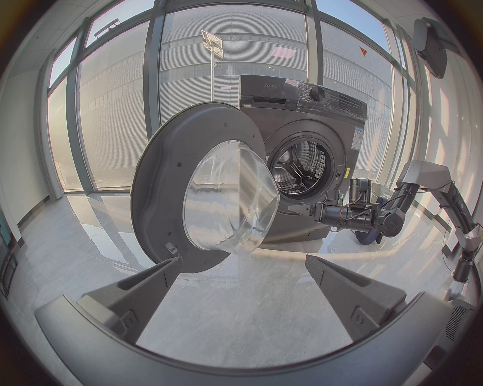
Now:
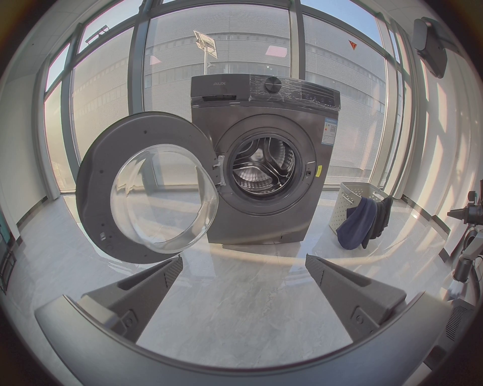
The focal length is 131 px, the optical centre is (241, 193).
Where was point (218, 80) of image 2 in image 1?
[269, 82]
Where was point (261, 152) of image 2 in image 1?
[288, 153]
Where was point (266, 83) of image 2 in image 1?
[311, 91]
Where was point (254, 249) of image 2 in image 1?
[282, 247]
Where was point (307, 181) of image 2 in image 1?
[336, 182]
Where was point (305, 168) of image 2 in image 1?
[336, 170]
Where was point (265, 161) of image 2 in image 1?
[291, 162]
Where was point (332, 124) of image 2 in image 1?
[360, 132]
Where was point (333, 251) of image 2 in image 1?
[352, 246]
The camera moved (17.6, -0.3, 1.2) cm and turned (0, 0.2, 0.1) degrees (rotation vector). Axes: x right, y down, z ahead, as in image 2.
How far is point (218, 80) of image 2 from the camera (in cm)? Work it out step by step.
Same point in image 1: (269, 82)
Lens distortion: too large to triangulate
Depth ≈ 35.8 cm
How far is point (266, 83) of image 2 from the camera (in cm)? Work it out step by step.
Same point in image 1: (311, 91)
Lens distortion: too large to triangulate
Depth ≈ 35.9 cm
